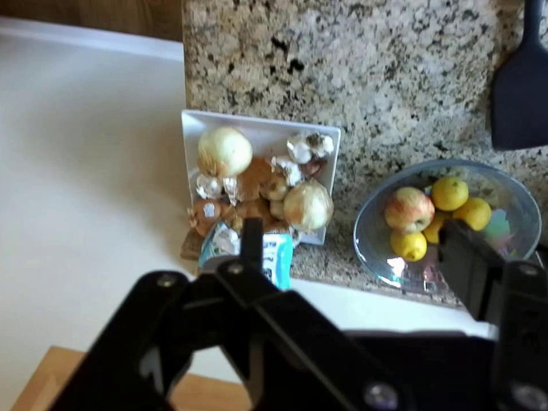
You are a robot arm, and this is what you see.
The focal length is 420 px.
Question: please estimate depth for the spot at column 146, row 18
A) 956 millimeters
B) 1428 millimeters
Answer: B

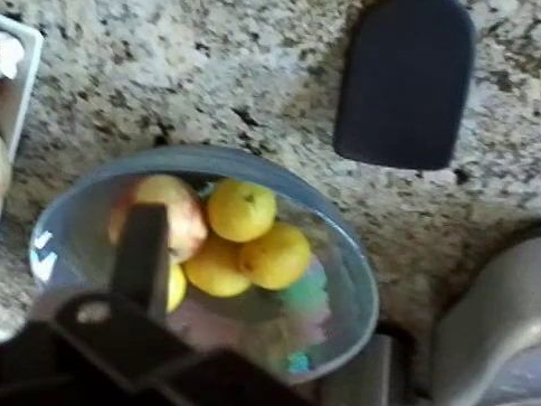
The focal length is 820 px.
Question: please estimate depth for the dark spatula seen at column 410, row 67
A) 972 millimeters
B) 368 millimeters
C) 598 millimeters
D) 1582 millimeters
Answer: C

